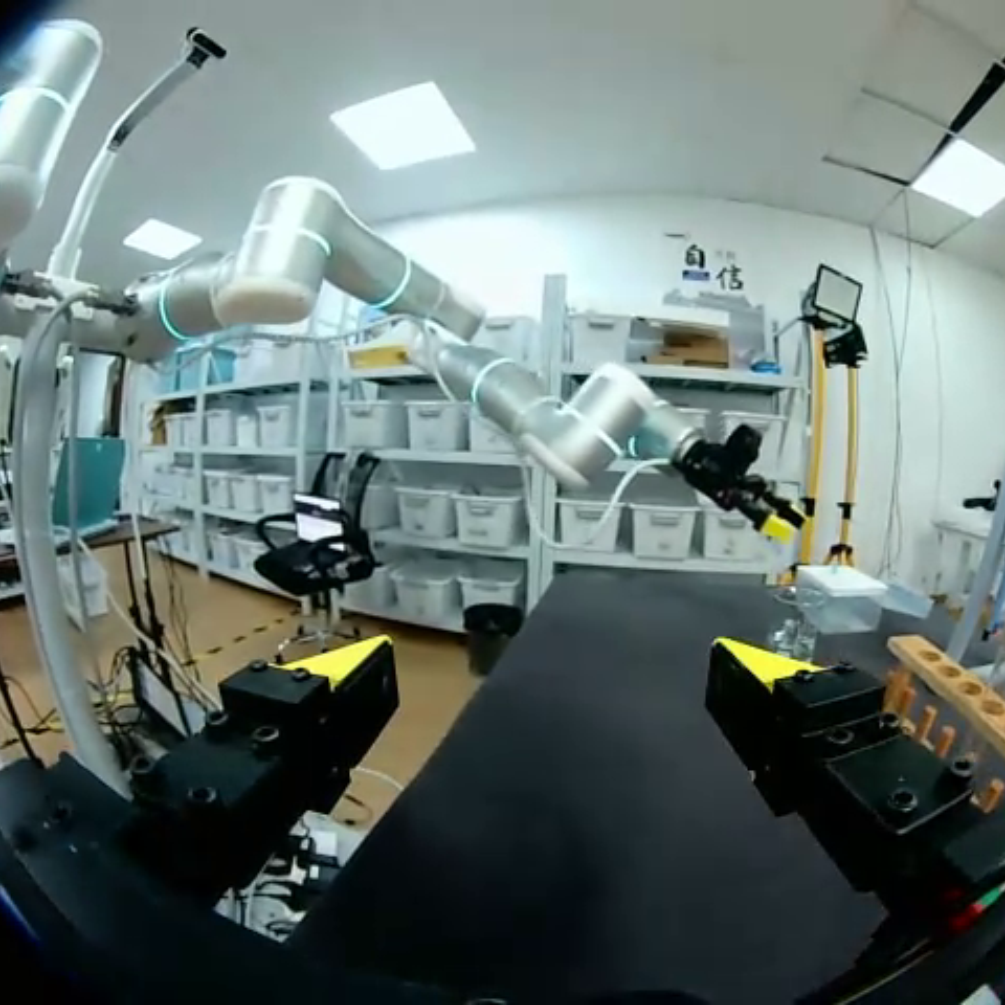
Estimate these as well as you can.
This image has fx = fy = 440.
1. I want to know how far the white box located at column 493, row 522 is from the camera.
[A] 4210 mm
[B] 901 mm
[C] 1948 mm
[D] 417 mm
[C] 1948 mm
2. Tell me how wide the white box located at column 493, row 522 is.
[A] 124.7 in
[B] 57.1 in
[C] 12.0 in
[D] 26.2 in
[C] 12.0 in
